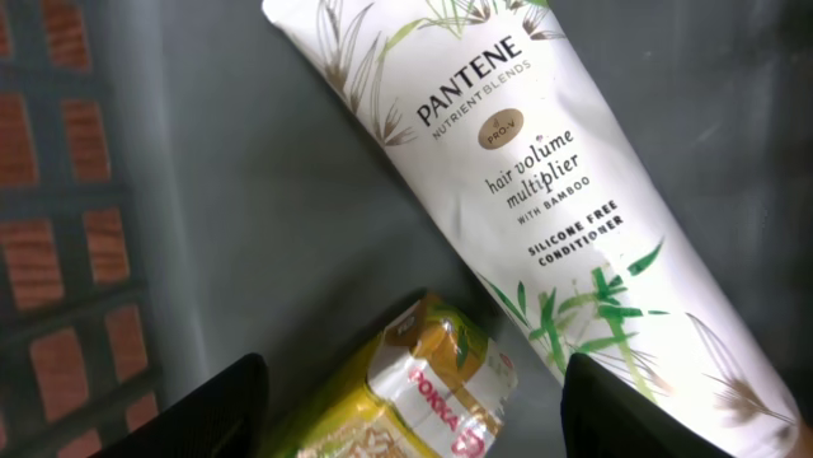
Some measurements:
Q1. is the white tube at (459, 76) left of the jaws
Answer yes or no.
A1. no

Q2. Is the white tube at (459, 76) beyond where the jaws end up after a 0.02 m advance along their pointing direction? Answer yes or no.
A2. yes

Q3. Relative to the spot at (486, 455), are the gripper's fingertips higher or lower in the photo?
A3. higher

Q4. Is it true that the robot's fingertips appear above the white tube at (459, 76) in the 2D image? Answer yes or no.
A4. no

